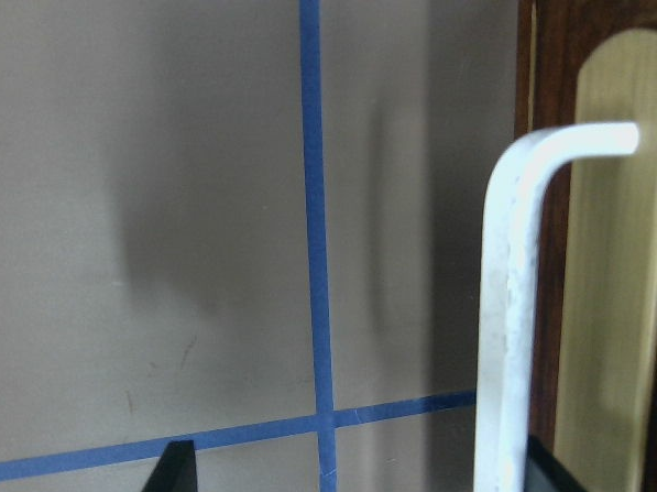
- how far to the white bent handle from the fingertips
- 3.8 in.
